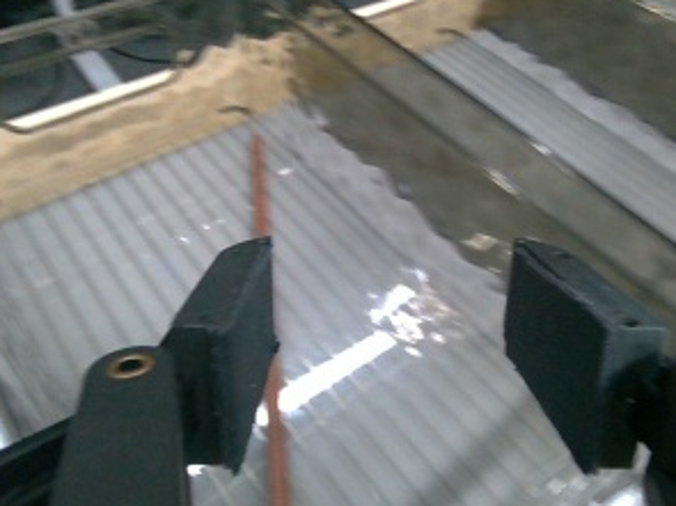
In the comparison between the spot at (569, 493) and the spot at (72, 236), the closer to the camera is the spot at (569, 493).
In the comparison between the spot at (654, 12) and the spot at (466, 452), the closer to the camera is the spot at (466, 452).
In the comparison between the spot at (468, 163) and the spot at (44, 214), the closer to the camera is the spot at (468, 163).
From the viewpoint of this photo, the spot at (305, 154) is 263 mm away.
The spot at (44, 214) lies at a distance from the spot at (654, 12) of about 344 mm.
